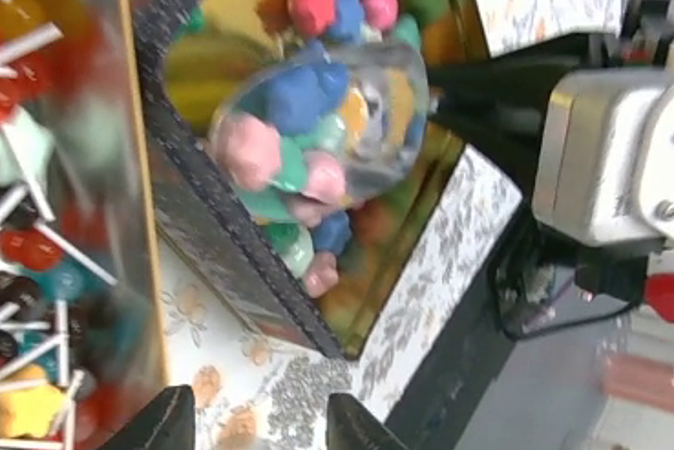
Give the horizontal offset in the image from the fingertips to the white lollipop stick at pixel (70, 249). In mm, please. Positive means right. -59
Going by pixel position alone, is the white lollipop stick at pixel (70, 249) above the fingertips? yes
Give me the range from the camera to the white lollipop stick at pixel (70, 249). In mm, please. 219
